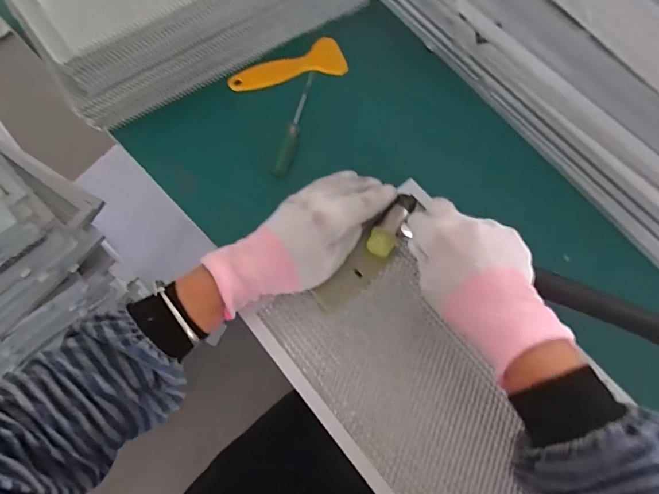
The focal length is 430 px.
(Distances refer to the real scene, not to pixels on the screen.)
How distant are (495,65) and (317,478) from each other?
471 mm

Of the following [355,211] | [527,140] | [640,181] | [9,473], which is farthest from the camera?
[527,140]

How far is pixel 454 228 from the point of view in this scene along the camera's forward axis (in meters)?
0.315

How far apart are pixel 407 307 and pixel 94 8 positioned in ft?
1.395

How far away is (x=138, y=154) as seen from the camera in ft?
1.390

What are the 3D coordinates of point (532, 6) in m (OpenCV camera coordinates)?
(0.205, -0.242, 0.437)

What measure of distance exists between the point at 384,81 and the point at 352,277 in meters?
0.243

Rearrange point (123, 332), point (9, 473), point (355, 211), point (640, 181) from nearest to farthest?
point (9, 473) → point (123, 332) → point (355, 211) → point (640, 181)

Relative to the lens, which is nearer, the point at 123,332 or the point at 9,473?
the point at 9,473

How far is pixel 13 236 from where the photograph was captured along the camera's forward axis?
0.410 metres

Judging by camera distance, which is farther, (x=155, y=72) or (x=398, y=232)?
(x=155, y=72)

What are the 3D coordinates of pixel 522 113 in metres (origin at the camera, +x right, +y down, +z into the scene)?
(0.209, -0.144, 0.470)

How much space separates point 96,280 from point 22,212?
18.5cm

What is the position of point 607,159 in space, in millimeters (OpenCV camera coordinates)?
(279, -88, 436)

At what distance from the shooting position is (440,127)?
1.663 feet

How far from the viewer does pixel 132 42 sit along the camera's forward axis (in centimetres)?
40.1

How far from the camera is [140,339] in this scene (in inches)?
12.13

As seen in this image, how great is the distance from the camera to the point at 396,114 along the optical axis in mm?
502

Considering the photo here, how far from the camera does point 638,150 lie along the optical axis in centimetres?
42.1

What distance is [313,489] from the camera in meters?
0.430

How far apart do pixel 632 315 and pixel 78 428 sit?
40.3cm

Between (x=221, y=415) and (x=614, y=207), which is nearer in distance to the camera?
(x=614, y=207)

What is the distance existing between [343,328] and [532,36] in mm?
353
